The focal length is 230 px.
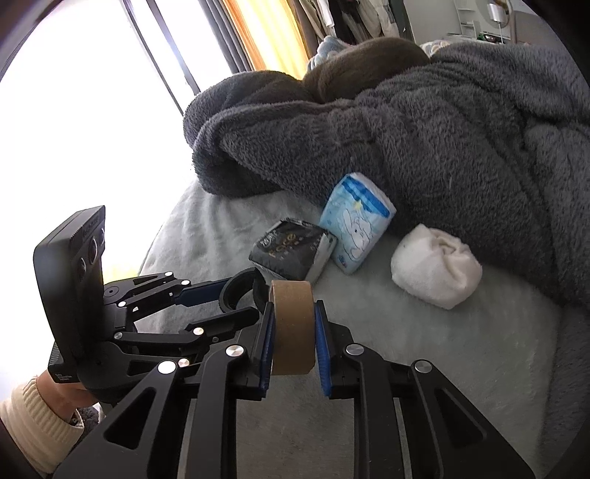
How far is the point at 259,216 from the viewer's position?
0.283 m

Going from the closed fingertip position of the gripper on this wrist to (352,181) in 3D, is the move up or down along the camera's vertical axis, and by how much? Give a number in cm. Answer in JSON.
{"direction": "up", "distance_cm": 9.0}

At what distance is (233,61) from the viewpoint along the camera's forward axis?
4.139ft

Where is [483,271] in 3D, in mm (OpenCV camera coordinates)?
(163, 19, 143)

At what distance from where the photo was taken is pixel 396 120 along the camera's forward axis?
0.175 m

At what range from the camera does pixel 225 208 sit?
12.50 inches

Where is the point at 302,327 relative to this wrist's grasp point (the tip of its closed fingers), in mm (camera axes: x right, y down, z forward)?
(3, 2, -23)

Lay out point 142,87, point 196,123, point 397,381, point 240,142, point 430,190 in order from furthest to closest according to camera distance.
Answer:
point 142,87 → point 196,123 → point 240,142 → point 430,190 → point 397,381

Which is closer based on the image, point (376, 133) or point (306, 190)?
point (376, 133)

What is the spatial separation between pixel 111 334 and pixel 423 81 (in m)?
0.386

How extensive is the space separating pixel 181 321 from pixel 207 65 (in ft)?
7.727

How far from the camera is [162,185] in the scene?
4.974 feet

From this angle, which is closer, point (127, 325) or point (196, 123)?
point (127, 325)

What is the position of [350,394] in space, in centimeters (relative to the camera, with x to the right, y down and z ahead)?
(2.0, 5.0, 6.5)

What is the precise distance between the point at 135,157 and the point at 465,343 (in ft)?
6.082

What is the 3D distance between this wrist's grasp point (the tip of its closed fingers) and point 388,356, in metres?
0.072

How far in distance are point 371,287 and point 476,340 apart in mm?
99

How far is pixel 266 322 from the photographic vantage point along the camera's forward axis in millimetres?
99

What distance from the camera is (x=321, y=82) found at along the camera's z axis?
0.926ft

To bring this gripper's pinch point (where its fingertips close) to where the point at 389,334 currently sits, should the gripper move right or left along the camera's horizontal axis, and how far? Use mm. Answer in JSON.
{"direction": "right", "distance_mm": 66}

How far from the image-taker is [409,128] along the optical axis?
6.61 inches

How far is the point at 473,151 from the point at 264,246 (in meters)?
0.211

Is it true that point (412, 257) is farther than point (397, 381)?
Yes

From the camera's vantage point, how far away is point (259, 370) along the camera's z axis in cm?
7.2

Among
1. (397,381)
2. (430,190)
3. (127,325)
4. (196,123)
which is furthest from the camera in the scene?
(196,123)

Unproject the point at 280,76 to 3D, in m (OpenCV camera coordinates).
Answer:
(-0.022, -0.284, 0.295)

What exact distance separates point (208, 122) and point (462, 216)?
29.2 cm
